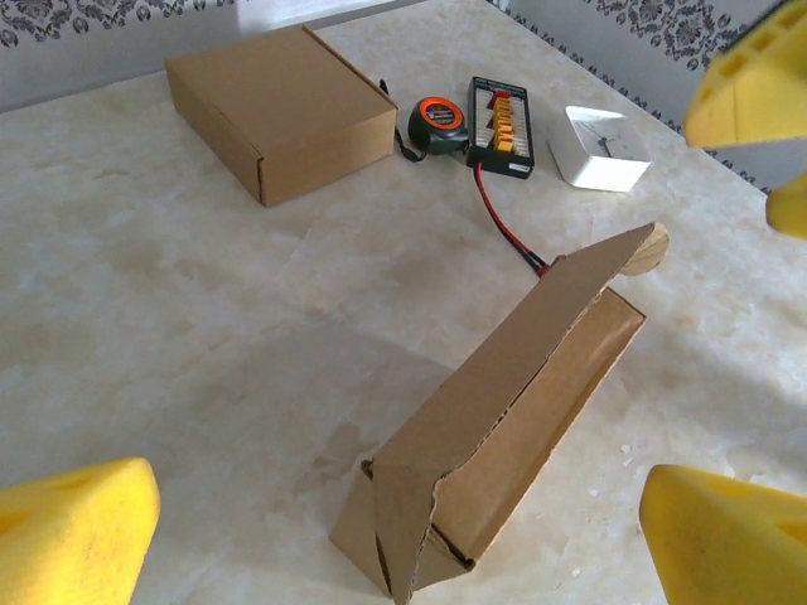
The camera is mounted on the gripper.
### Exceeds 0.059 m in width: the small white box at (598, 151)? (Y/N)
Y

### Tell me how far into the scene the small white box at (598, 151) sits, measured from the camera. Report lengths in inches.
approx. 20.5 in

